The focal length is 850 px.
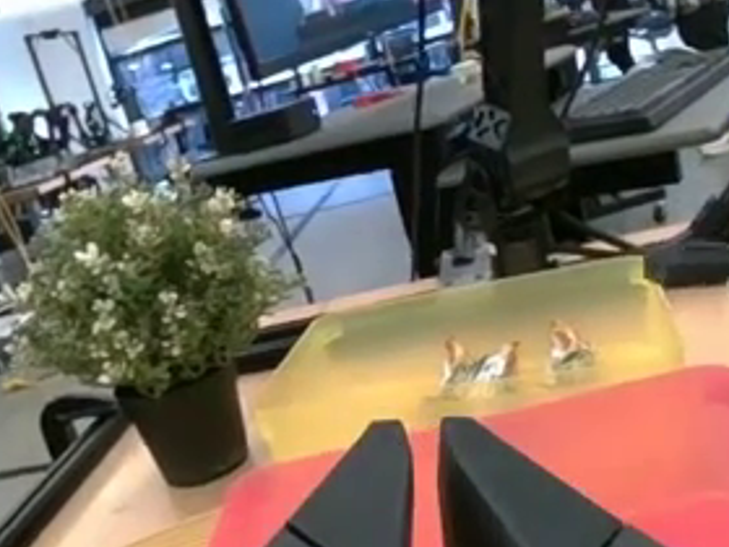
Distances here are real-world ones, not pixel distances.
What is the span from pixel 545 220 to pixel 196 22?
0.762 m

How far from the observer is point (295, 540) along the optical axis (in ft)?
0.234

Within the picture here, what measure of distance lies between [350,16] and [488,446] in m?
1.455

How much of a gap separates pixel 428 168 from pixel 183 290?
70.8 cm

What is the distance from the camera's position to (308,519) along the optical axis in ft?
0.248

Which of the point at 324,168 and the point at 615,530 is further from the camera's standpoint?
the point at 324,168

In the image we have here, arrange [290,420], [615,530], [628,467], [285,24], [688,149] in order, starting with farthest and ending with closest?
[285,24] > [688,149] > [290,420] > [628,467] > [615,530]

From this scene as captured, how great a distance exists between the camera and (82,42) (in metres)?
5.117

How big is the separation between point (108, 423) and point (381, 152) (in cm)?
66.0

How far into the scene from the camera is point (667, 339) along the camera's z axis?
0.505m

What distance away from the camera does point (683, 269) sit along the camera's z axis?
728mm

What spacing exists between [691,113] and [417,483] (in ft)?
2.740

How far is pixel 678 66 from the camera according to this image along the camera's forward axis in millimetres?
1325

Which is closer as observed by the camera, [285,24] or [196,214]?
[196,214]

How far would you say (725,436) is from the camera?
1.353 ft

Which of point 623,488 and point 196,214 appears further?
point 196,214

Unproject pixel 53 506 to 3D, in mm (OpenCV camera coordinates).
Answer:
(-236, 177, 625)

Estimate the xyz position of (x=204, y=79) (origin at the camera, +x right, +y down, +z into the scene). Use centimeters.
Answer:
(-25.2, -30.4, 132.6)

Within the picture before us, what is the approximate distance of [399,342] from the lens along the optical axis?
0.687 metres

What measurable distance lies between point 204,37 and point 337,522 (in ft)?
4.288

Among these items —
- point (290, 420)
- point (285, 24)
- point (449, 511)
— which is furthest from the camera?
point (285, 24)

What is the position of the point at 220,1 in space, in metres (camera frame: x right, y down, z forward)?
(-0.210, -0.393, 1.224)

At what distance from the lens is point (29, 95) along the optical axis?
16.714ft
